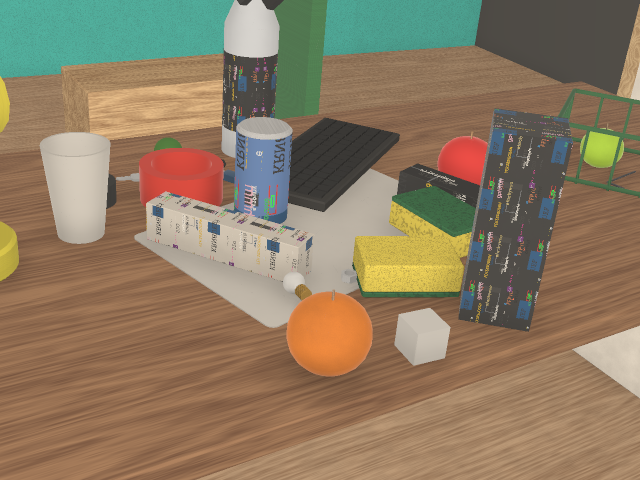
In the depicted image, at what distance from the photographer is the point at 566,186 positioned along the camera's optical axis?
1191mm

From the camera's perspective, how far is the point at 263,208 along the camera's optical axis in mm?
978

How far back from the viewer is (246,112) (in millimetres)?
1155

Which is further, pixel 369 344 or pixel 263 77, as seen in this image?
pixel 263 77

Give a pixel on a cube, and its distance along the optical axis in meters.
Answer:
[422, 336], 0.762 meters

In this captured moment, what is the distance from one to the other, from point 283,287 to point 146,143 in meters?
0.44

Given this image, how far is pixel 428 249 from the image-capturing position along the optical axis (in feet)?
2.95

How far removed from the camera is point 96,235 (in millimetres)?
939

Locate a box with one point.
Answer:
[514,217]

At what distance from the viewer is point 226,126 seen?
1.18 metres

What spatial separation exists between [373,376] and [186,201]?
321mm

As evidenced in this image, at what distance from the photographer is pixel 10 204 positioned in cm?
100.6

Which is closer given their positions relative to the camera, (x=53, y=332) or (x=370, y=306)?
(x=53, y=332)

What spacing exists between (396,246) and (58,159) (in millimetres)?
374

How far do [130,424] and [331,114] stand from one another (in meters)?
0.82

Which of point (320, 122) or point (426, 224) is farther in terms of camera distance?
point (320, 122)

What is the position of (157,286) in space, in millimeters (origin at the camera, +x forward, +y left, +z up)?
(865, 171, -49)

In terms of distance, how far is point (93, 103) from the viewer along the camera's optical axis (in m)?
2.67

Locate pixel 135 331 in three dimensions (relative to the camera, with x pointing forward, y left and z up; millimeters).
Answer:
(790, 177, -88)
